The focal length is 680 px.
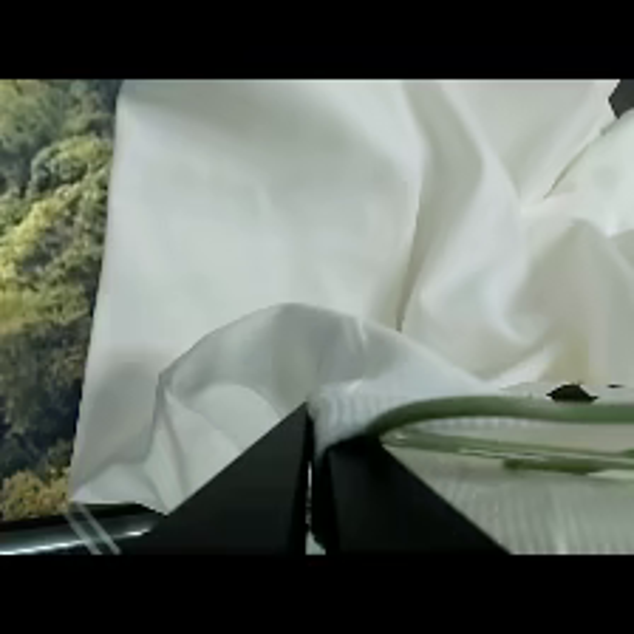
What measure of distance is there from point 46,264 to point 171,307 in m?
0.06

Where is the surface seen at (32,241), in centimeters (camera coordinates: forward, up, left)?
(27.5, 3.5, 10.7)

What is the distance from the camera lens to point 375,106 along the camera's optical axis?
0.36 meters

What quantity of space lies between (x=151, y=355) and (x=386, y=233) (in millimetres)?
148

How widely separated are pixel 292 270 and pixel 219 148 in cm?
7.2

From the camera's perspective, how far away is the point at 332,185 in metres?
0.35

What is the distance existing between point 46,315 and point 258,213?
4.36 inches

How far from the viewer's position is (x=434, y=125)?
38.9 cm

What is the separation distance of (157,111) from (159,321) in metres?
0.09

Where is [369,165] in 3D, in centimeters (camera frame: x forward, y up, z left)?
(36.3, 8.7, -3.9)

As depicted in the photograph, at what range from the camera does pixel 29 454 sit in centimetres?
29.3

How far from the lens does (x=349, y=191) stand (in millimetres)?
359

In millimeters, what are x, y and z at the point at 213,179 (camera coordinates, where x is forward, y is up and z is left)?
(315, 69, 38)

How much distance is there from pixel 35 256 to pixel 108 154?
52 millimetres

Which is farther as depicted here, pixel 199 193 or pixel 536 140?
pixel 536 140

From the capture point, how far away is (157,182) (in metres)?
0.30

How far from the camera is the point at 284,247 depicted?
1.126 ft

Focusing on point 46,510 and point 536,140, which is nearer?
point 46,510

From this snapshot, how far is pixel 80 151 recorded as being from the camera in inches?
10.97

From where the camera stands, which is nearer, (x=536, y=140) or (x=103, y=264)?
(x=103, y=264)

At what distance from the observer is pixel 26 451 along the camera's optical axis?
0.29 m
